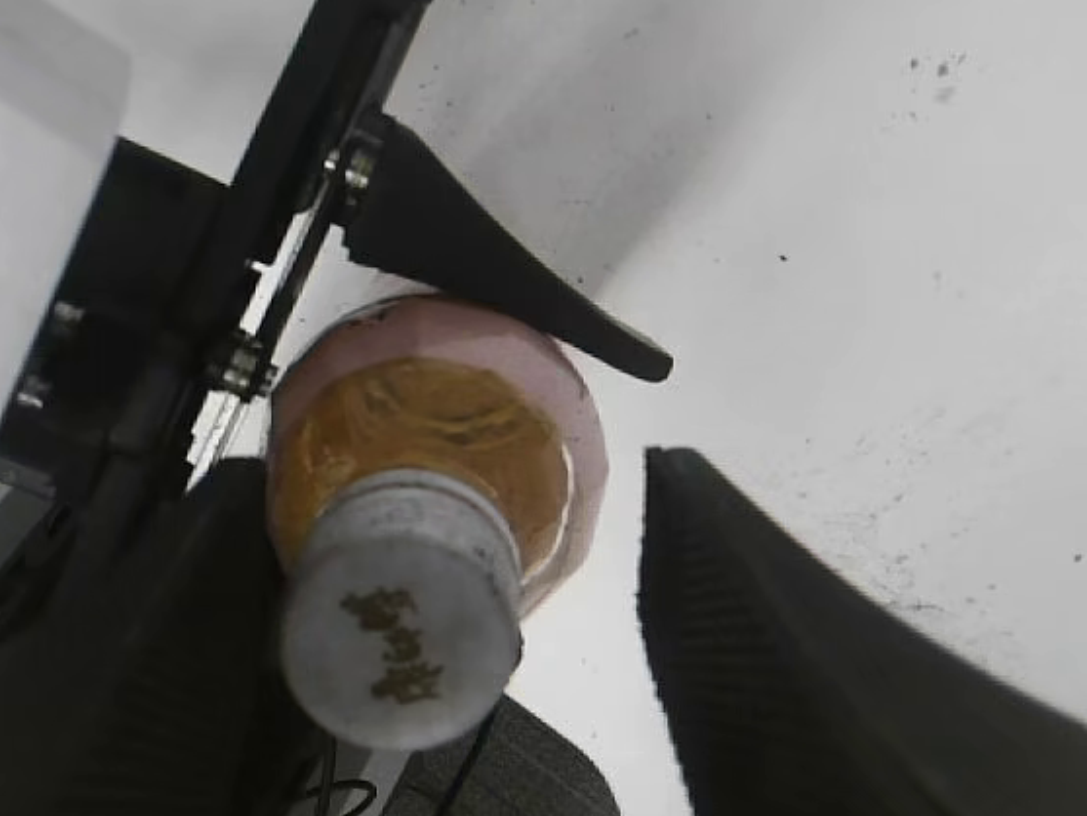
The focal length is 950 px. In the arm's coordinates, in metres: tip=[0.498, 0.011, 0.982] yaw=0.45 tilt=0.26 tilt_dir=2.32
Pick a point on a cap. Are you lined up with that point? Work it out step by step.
Cap: at (399, 625)
Spot straight below the gripper: (458, 526)
Offset right in the image ≈ -0.006 m
Offset up in the image ≈ -0.008 m
Image right, in the arm's axes = (cos(yaw), sin(yaw)) = (cos(0.45), sin(0.45)) = (0.900, 0.435)
Image up, in the arm's axes = (-sin(yaw), cos(yaw)) = (-0.435, 0.900)
Move = offset right · image right + offset up · image up = -0.006 · (0.900, 0.435) + (-0.008) · (-0.435, 0.900) = (-0.002, -0.010) m
Goal = tip + move = (0.498, 0.011) + (-0.002, -0.010) = (0.496, 0.001) m
Distance to move = √((-0.002)² + (-0.010)²) = 0.010 m
Lined up (within 0.02 m)? 0.010 < 0.02, so yes
